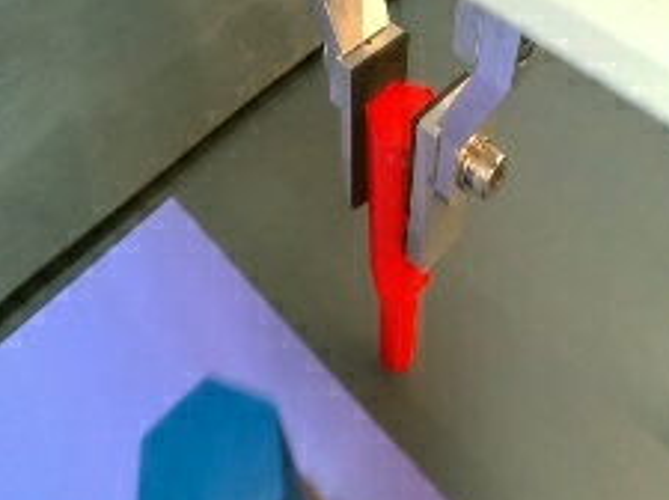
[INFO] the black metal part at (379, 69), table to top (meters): 0.096
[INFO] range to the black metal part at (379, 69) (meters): 0.149
